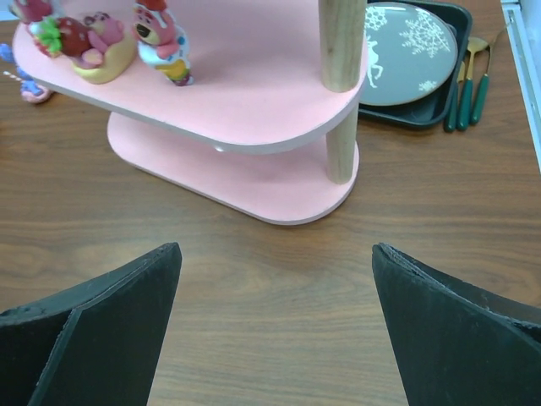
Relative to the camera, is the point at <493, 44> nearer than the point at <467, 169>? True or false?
false
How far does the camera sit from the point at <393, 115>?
approximately 46.3 centimetres
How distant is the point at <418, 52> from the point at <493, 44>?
approximately 11.5 centimetres
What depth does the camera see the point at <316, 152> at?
approximately 43.8 centimetres
